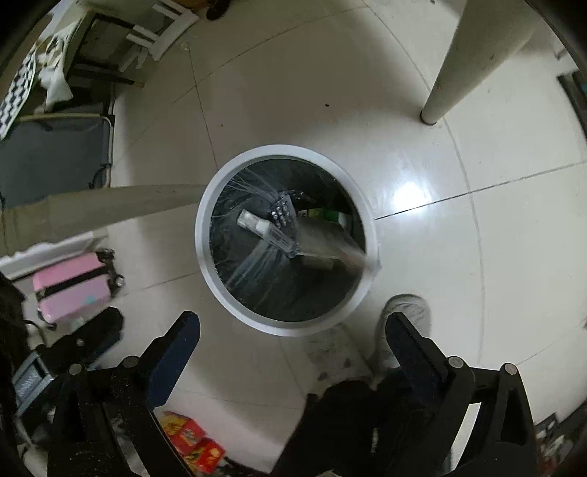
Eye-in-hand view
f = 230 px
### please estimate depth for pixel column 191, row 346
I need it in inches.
3.7 in.

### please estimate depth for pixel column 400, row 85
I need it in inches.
14.0 in.

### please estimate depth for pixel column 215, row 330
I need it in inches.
25.2 in.

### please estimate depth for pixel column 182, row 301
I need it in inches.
26.1 in.

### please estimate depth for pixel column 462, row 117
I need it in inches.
12.7 in.

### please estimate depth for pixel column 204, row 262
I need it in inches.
11.3 in.

